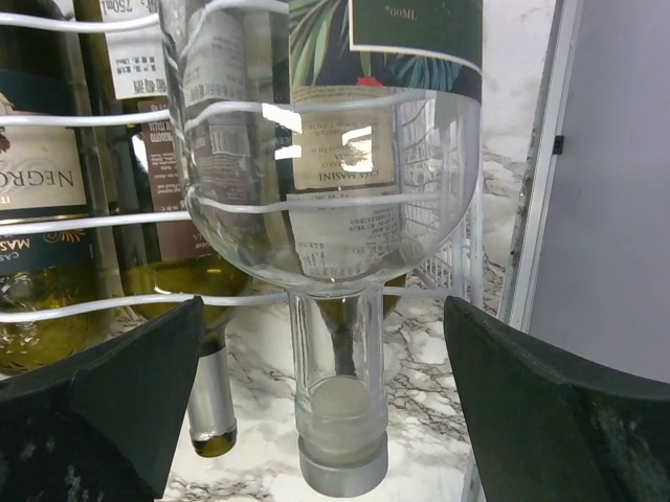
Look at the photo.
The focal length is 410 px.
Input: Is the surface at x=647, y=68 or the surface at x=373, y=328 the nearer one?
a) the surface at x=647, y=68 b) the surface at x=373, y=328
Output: b) the surface at x=373, y=328
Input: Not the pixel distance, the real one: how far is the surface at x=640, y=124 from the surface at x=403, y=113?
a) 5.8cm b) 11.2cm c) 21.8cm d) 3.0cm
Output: c) 21.8cm
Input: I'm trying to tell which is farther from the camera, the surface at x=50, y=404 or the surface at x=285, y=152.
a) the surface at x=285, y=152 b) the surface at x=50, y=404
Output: a) the surface at x=285, y=152
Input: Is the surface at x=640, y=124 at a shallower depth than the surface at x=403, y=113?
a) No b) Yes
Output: a) No
